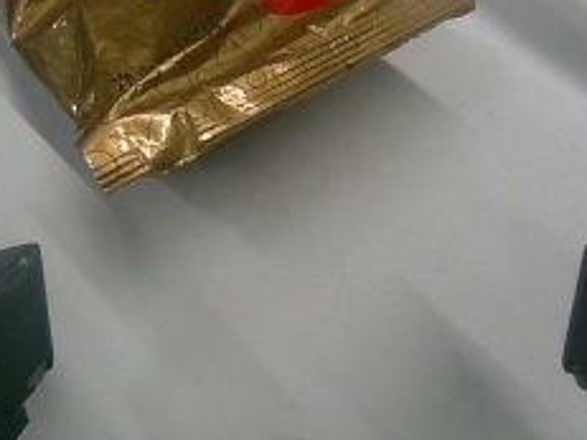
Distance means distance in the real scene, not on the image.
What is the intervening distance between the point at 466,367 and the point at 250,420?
4.9 centimetres

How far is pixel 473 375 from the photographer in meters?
0.123

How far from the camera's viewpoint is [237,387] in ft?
0.383

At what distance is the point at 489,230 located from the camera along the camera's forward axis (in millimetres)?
140

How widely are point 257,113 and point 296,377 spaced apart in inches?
2.22

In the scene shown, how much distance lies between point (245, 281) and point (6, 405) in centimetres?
6.3

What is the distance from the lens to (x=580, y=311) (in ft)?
0.288

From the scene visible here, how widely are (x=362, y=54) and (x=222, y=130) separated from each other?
0.037m

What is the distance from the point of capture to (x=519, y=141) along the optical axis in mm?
153

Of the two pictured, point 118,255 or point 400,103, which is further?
point 400,103

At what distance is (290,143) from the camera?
0.478 feet

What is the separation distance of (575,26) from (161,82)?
0.443ft

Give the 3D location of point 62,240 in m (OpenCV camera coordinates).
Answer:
(-0.055, 0.005, 0.128)

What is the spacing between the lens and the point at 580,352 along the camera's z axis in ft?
0.290

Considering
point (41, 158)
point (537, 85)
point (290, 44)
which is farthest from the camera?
point (537, 85)

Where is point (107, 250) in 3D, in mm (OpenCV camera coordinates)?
(-44, 7, 128)

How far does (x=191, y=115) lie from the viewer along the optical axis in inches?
4.05

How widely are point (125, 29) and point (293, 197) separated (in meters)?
0.055

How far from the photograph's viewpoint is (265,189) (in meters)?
0.139

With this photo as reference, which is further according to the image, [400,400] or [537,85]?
[537,85]

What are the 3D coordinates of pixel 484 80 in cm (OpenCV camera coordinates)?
(5.4, -4.0, 16.1)

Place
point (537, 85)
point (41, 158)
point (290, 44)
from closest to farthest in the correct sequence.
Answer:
point (290, 44) → point (41, 158) → point (537, 85)

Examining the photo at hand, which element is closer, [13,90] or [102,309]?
[102,309]
